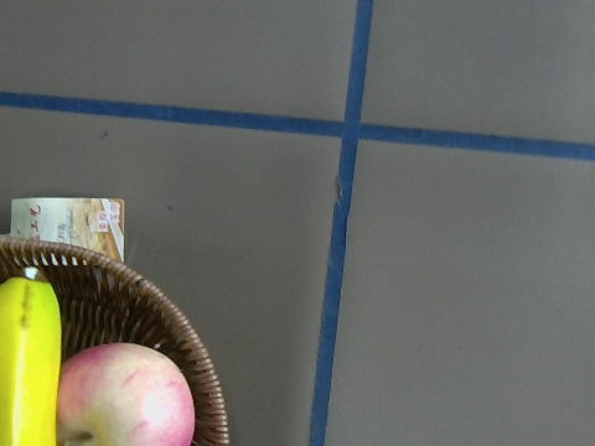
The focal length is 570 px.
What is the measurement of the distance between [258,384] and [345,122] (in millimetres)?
174

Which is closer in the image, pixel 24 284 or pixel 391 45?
pixel 24 284

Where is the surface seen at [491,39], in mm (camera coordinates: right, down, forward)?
(120, -114, 353)

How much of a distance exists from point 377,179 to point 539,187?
0.099 metres

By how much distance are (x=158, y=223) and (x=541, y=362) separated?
0.832 ft

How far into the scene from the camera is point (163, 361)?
1.014ft

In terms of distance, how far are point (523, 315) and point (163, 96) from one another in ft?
0.873

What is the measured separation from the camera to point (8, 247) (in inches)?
13.20

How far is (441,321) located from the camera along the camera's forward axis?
34.8 centimetres

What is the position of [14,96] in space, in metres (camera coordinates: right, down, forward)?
(-0.188, -0.084, 0.389)

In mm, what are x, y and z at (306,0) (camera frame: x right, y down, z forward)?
(6, -142, 369)

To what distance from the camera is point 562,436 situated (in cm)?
33.7

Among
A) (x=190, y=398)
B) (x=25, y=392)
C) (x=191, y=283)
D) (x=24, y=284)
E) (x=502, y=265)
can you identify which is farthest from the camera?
(x=191, y=283)

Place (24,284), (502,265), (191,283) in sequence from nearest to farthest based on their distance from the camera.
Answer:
(24,284), (502,265), (191,283)

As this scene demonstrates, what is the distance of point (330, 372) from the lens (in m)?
0.355

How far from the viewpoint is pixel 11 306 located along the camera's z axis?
28.1 cm

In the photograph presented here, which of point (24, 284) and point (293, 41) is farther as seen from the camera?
point (293, 41)

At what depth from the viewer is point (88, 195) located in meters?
0.380

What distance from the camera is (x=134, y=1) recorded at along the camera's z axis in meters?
0.383

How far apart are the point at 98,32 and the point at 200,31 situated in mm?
68

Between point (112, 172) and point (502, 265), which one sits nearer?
point (502, 265)

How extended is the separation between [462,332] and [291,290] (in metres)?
0.109

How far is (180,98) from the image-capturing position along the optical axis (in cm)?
37.6
